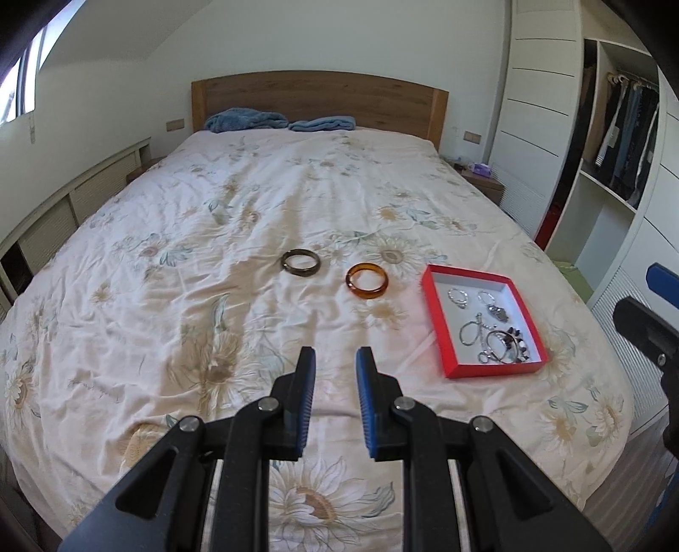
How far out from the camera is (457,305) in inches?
17.10

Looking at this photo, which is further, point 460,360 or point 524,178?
point 524,178

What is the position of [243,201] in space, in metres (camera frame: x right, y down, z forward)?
(-0.259, -0.237, 0.673)

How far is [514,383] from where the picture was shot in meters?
0.316

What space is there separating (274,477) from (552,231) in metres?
1.910

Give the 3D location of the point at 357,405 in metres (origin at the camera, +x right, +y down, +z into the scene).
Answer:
(0.026, 0.144, 0.291)

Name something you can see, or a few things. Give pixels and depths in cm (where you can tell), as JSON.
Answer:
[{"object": "wooden headboard", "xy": [318, 98], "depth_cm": 143.9}, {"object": "shallow red box", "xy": [433, 316], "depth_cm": 39.2}, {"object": "nightstand", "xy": [483, 182], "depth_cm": 158.4}, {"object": "amber bangle", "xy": [366, 281]}, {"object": "bed", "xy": [254, 204], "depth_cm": 67.0}, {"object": "beaded bracelet", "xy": [522, 346]}]

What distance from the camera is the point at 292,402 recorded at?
3.24 inches

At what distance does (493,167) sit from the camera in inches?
67.14

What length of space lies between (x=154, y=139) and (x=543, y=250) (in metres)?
3.074

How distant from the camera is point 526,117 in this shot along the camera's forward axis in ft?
3.868

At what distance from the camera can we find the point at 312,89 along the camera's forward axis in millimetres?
1397

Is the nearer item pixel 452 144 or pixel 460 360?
pixel 460 360

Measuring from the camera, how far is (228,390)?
29.4cm

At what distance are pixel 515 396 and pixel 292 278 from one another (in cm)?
42.5

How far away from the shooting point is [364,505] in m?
0.190

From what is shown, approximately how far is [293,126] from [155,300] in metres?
1.356

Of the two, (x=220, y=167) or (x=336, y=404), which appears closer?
(x=336, y=404)
